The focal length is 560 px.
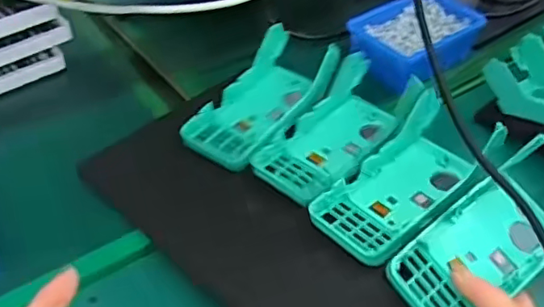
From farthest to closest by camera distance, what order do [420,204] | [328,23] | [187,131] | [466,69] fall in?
[328,23] → [466,69] → [187,131] → [420,204]

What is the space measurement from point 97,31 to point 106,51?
0.118ft

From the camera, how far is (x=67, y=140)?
594 mm

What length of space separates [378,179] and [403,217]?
0.048 metres

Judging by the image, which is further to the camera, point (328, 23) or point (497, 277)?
point (328, 23)

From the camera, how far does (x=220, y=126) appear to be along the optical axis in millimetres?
552

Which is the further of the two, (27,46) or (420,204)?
(27,46)

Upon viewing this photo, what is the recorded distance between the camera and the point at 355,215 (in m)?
0.470

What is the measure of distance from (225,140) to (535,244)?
0.938 feet

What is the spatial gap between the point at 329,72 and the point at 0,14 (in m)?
0.353

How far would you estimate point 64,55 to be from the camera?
0.644 metres

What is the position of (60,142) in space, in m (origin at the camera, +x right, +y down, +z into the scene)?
(-0.224, -0.012, 0.592)

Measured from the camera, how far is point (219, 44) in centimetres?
79.1

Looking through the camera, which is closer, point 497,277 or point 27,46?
point 497,277

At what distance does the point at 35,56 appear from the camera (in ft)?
2.119

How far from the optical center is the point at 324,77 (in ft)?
1.896

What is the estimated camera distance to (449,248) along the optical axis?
0.430 m

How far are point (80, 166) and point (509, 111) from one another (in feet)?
1.456

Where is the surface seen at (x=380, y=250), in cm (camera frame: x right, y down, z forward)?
(8.4, 7.4, 43.2)

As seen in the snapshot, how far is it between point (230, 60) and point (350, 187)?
375 millimetres

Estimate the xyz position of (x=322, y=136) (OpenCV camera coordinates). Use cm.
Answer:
(5.0, -1.6, 55.1)

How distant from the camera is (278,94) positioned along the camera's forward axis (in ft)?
1.957

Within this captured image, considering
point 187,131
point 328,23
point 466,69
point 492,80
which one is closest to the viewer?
point 187,131
